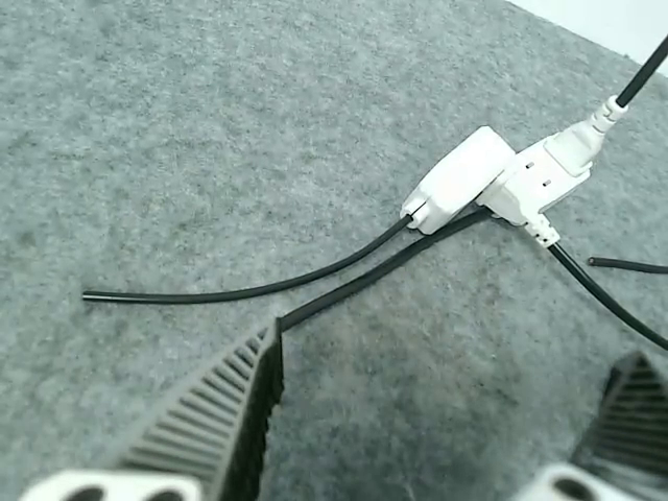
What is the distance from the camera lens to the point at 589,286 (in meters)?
0.207

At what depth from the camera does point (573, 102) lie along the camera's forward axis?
31.2cm

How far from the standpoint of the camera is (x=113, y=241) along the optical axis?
0.572ft

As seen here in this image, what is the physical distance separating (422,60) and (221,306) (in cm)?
20.5

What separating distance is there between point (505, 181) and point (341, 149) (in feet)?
0.255

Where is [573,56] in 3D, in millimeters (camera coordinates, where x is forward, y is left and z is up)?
(344, -176, 143)

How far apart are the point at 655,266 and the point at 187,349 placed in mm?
235

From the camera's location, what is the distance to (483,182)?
0.659 ft

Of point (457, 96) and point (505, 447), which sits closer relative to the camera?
point (505, 447)

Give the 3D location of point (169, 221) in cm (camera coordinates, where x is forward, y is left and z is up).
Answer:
(18.5, 6.4, 1.2)

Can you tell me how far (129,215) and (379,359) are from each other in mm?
111

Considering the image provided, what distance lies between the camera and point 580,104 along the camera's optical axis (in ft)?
1.028

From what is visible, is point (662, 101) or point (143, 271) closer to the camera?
point (143, 271)

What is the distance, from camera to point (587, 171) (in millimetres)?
238

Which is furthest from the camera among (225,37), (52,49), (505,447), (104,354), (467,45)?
(467,45)

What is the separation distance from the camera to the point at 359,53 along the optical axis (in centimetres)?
27.5

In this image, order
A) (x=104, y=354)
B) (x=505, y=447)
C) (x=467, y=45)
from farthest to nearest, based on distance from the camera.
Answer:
1. (x=467, y=45)
2. (x=505, y=447)
3. (x=104, y=354)

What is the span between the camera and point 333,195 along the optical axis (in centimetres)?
21.5

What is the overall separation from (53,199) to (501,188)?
0.182 m

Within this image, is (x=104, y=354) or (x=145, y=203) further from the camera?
(x=145, y=203)

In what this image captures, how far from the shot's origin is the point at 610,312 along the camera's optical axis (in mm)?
225

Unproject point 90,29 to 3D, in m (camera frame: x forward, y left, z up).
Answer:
(0.226, 0.116, 0.107)
